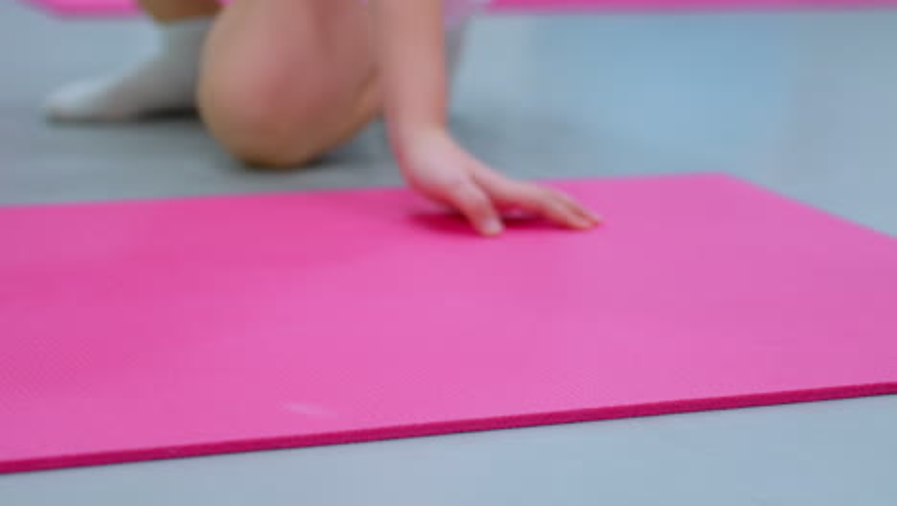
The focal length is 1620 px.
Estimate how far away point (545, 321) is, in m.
0.732
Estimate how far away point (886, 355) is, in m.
0.706
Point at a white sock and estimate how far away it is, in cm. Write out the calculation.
Location: (140, 81)
Edge pixels: (50, 117), (211, 23)
Span in pixels = sqrt((211 - 50)^2 + (117 - 23)^2) = 186 px
Physical span ≈ 13.5 cm
Depth = focal length * physical span / span in pixels = 1620 * 13.5 / 186 = 117.6 cm
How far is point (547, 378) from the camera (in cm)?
68.0
